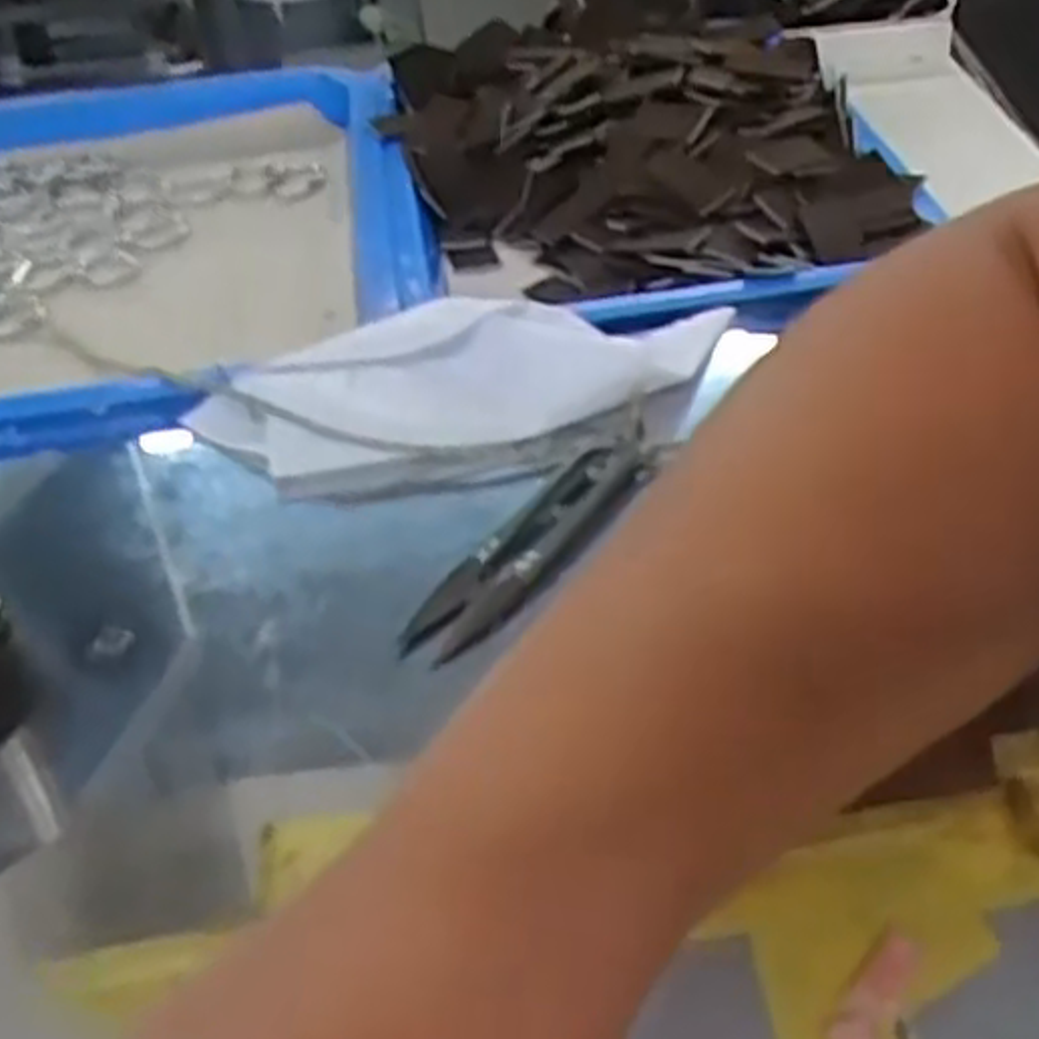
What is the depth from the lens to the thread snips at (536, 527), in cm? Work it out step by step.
Edges: (399, 657), (646, 429)
Actual size across the view ≈ 10.5 cm
Apparent size = √((646 − 399)² + (657 − 429)²) = 336 px
Focal length ≈ 1330 px
Distance from the camera = focal length × actual size ÷ apparent size = 1330 × 10.5 ÷ 336 = 41.6 cm
